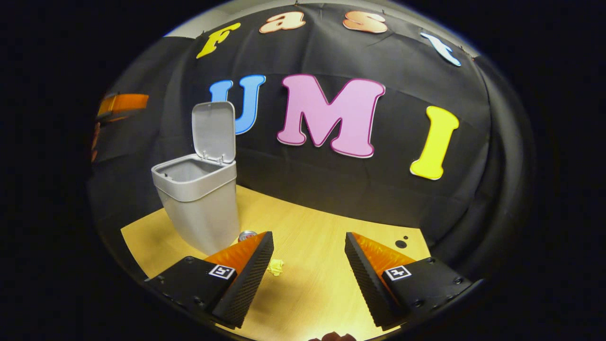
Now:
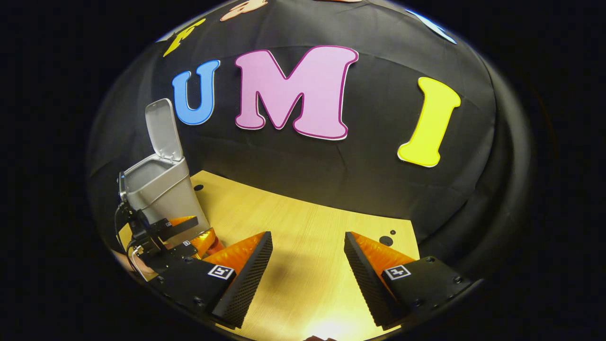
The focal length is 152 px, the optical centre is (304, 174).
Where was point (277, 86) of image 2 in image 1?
[320, 109]
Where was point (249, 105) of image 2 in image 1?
[293, 123]
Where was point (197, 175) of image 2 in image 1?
hidden
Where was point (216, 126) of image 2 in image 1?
[251, 137]
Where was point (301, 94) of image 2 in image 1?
[340, 118]
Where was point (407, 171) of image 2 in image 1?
[417, 184]
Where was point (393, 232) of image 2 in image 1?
[405, 238]
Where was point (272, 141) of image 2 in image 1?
[309, 157]
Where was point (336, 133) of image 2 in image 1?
[365, 152]
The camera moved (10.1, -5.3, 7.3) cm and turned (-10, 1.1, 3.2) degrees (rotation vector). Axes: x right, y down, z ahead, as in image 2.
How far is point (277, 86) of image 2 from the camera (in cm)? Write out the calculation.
In image 1: (320, 109)
Lens distortion: too large to triangulate
Depth: about 34.3 cm
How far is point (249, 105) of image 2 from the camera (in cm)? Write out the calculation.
In image 1: (293, 123)
Lens distortion: too large to triangulate
Depth: about 40.0 cm
